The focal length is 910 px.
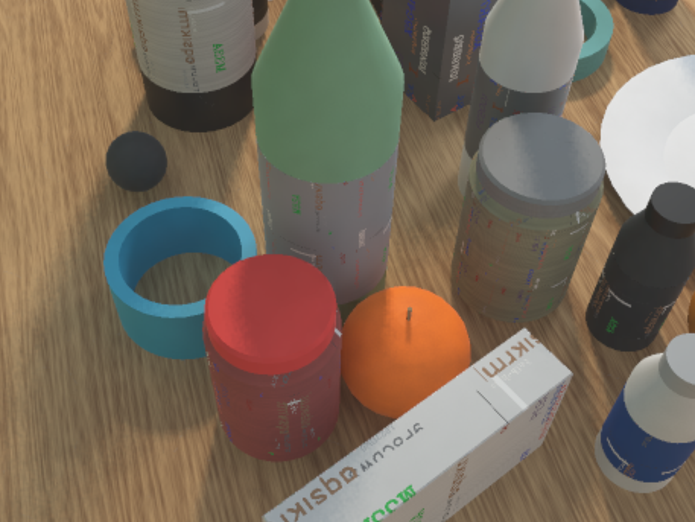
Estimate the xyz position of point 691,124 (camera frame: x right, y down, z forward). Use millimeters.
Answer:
(262, -104, 697)

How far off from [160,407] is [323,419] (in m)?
0.109

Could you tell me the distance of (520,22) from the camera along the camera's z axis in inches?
20.65

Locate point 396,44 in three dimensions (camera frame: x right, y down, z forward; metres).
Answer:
(0.037, -0.164, 0.693)

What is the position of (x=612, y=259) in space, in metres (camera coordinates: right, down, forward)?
(0.156, -0.001, 0.538)

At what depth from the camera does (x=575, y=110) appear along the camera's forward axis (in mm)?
709

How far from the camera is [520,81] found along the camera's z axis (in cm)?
54.7

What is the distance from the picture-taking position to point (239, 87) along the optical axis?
0.671 metres

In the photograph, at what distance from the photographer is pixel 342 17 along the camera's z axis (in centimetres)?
40.4

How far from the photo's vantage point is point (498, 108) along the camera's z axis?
57.0 centimetres

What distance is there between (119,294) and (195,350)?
59 millimetres

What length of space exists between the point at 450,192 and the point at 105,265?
0.251 meters

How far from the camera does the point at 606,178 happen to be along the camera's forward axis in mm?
667

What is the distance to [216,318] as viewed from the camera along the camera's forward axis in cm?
45.0

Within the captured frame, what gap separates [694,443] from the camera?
1.555 feet
